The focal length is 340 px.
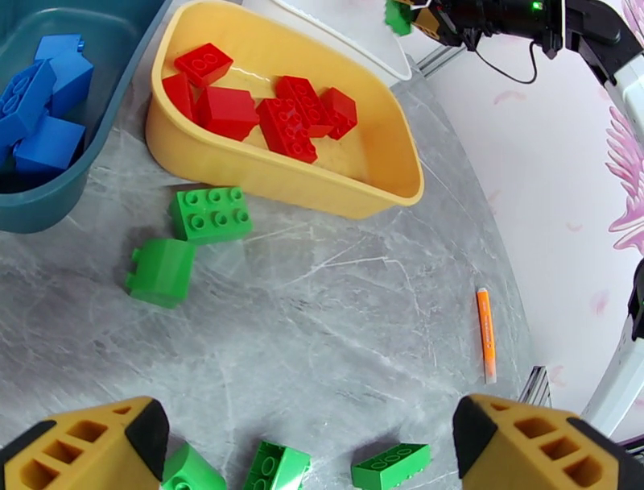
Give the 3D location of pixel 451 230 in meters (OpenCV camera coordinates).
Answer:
(0.190, -0.031, 0.437)

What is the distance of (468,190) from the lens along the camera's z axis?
1.755 ft

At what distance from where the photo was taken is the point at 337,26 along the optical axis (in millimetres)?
429

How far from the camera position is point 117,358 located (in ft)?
0.520

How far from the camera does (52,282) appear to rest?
0.146 metres

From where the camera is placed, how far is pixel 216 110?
0.212m

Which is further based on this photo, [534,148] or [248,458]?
[534,148]

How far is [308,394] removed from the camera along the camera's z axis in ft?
0.744

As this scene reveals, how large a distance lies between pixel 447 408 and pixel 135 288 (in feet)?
1.063

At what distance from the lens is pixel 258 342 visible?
218 mm

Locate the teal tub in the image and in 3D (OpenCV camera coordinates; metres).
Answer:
(48,205), at (-0.123, -0.022, 0.118)

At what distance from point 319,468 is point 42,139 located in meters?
0.281

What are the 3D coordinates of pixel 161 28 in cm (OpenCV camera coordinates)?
(-14.8, -21.9, 24.6)

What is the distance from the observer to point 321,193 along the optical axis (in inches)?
9.53

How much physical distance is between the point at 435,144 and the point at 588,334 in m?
0.505

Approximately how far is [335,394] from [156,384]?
13.2 cm

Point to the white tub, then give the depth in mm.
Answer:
(355, 31), 439 mm

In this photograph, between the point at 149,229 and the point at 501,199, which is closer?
the point at 149,229

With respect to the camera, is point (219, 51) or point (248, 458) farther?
point (219, 51)
